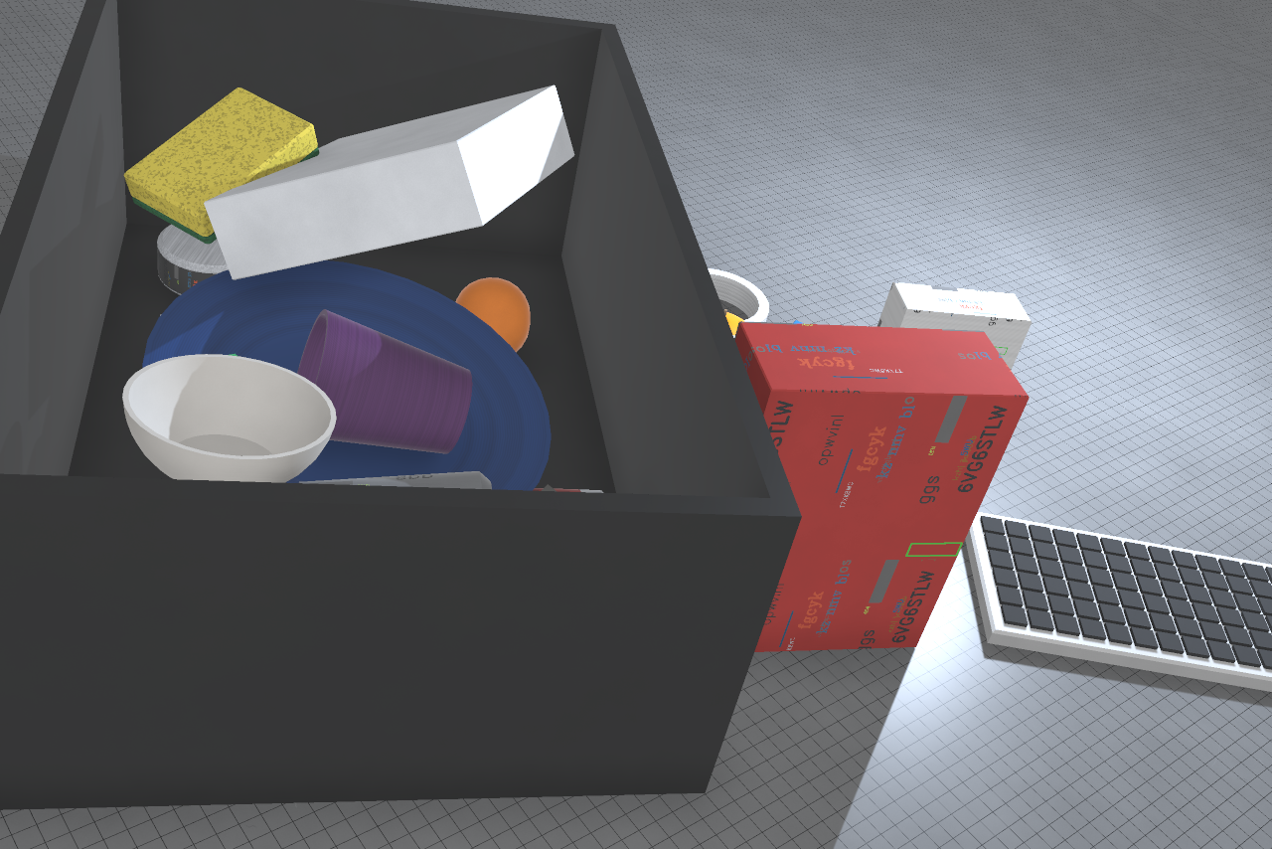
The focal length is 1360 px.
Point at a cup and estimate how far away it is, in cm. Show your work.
Location: (386, 387)
Endpoints: (360, 443), (402, 342)
Size in the image = √((402 - 360)² + (443 - 342)²) = 109 px
Real size ≈ 6.8 cm
Depth = focal length × real size / size in the image = 1360 × 6.8 / 109 = 84.8 cm
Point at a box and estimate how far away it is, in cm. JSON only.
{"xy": [394, 185], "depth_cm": 85.5}
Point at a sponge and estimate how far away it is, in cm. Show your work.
Location: (219, 159)
Endpoints: (157, 216), (285, 110)
Size in the image = √((285 - 157)² + (216 - 110)²) = 166 px
Real size ≈ 11.8 cm
Depth = focal length × real size / size in the image = 1360 × 11.8 / 166 = 96.7 cm
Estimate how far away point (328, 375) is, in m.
0.814
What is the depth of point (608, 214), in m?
1.061
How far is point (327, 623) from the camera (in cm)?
66.2
